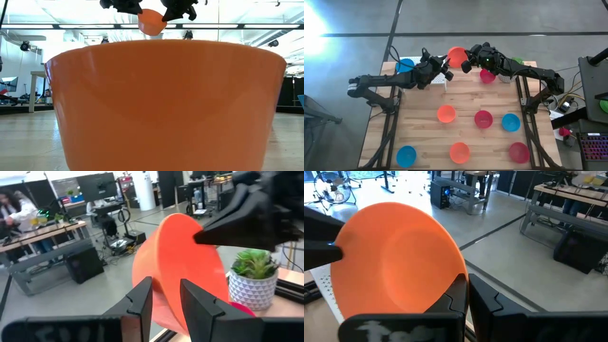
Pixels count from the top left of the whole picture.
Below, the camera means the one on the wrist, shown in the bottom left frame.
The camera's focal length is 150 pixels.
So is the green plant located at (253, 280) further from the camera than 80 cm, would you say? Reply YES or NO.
NO

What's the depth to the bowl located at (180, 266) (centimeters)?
18.9 cm.

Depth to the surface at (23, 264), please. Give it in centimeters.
227.5 cm, roughly.

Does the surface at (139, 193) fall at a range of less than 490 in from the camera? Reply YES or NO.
YES

